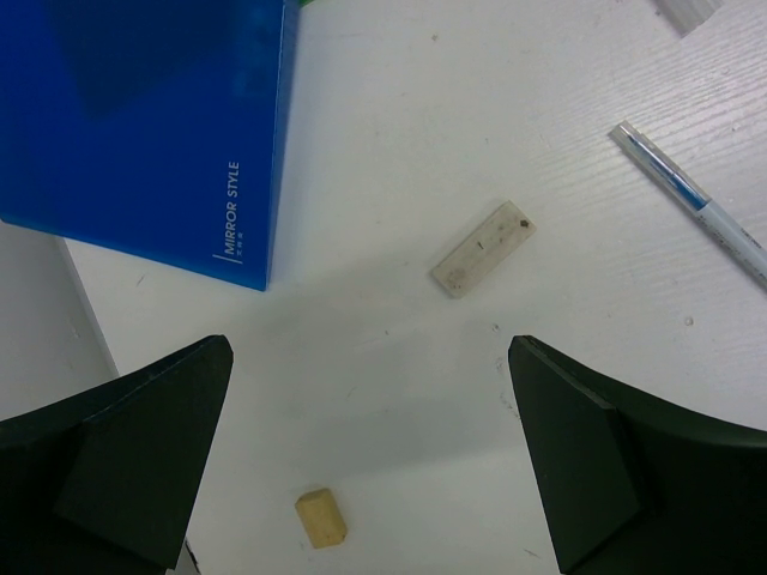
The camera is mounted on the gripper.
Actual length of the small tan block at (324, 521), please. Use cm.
3.4 cm.
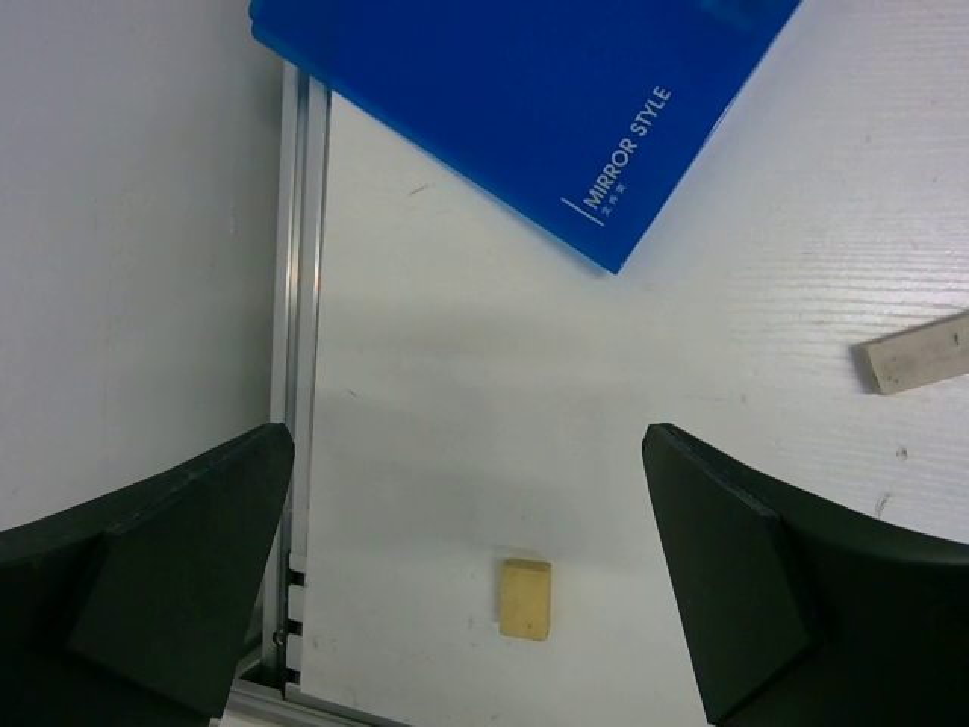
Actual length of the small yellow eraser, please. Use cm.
3.5 cm.
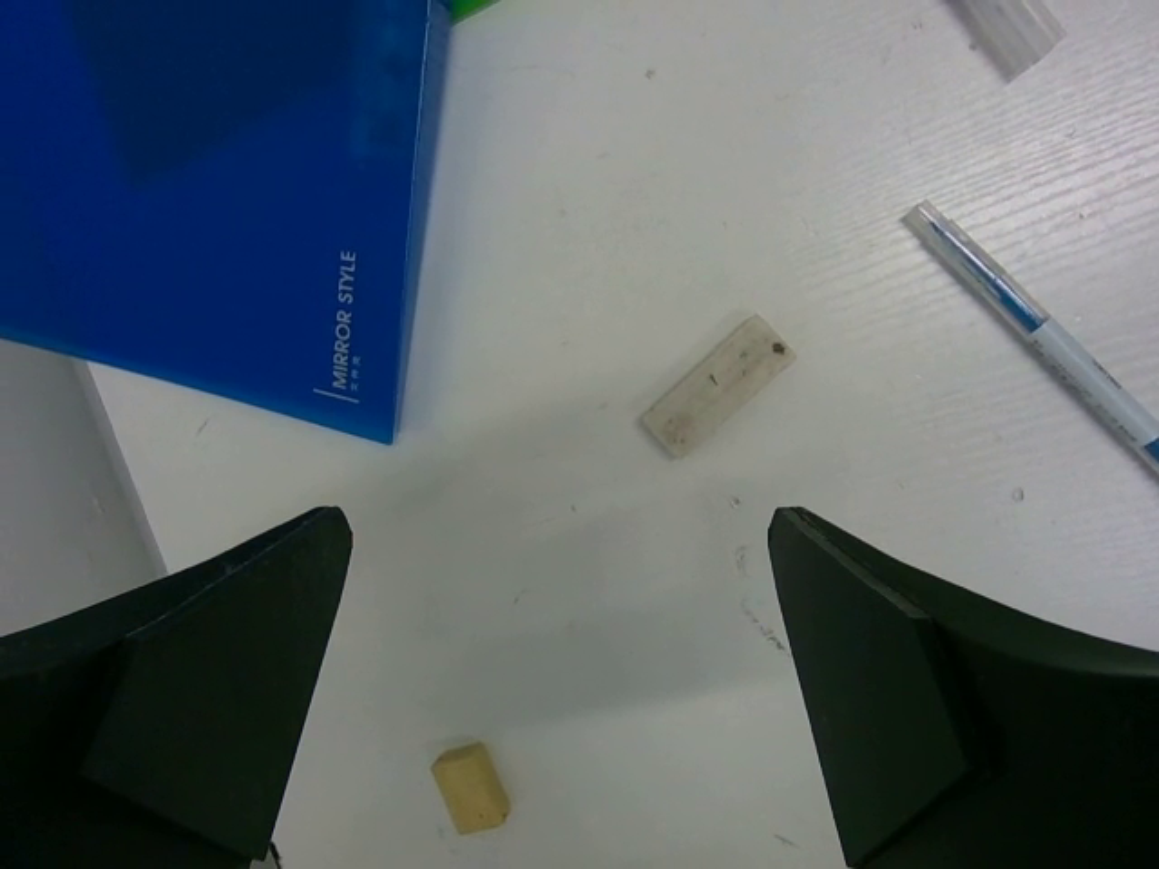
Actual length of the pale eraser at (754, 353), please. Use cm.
5.3 cm.
